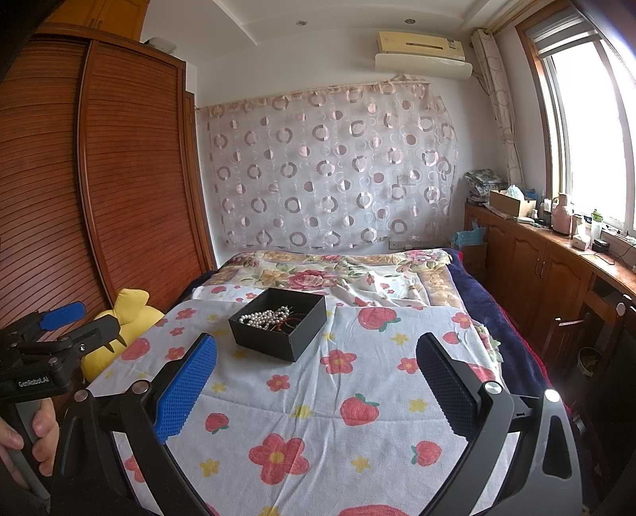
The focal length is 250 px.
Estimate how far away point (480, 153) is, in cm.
170.1
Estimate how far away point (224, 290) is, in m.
1.14
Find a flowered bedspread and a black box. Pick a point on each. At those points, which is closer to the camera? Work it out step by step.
Flowered bedspread: pixel (345, 430), depth ≈ 24.2 cm
Black box: pixel (286, 346), depth ≈ 35.1 cm
Compare the depths: 24.2 < 35.1
Closer to the camera: flowered bedspread
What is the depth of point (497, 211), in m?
1.43
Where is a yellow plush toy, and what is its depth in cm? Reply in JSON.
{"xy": [135, 318], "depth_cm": 64.6}
